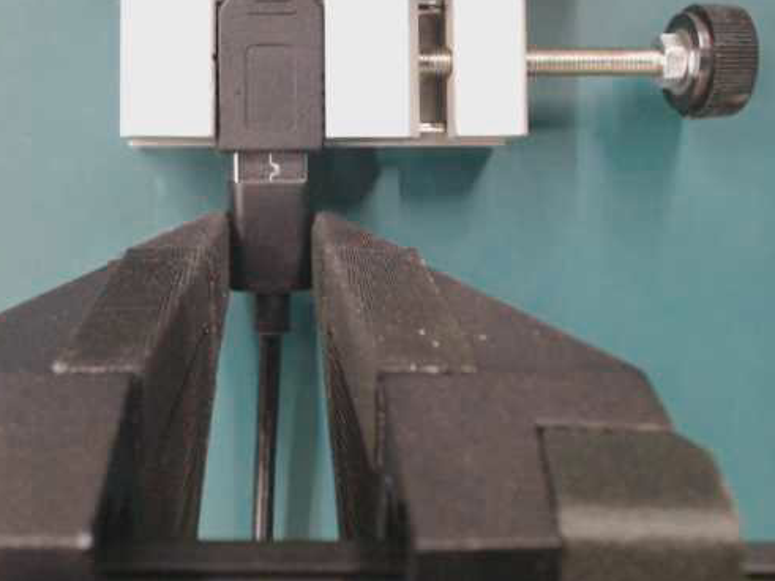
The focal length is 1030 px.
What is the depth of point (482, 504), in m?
0.070
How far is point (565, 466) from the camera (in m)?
0.074
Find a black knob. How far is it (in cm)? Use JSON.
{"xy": [720, 32], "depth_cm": 15.2}
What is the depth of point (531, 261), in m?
0.172
